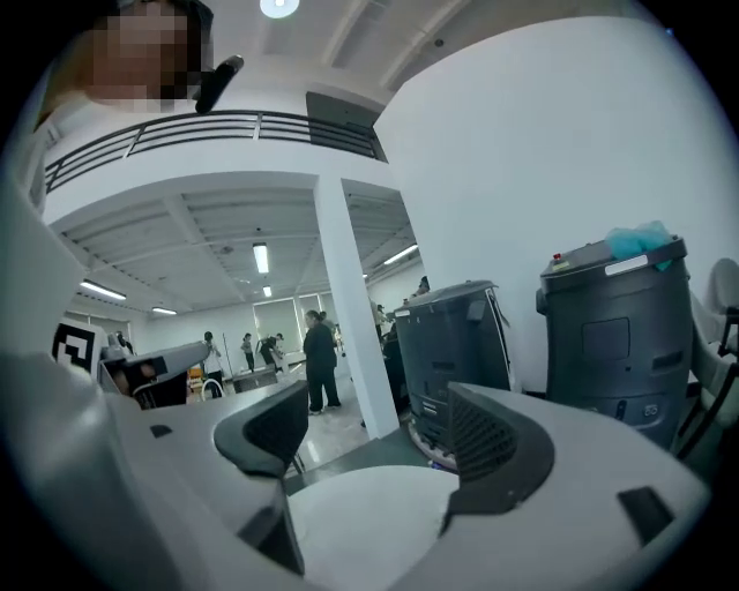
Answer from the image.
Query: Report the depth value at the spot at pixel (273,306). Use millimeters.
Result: I'd say 4572 millimeters.
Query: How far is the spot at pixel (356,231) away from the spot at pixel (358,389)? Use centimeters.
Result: I'd say 272.4 centimeters.
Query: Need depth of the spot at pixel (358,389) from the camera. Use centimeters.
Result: That's 133.2 centimeters.
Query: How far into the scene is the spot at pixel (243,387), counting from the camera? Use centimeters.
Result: Looks like 244.4 centimeters.
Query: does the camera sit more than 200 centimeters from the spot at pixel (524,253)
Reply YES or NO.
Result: NO
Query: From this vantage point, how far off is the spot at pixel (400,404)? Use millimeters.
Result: Approximately 1579 millimeters.
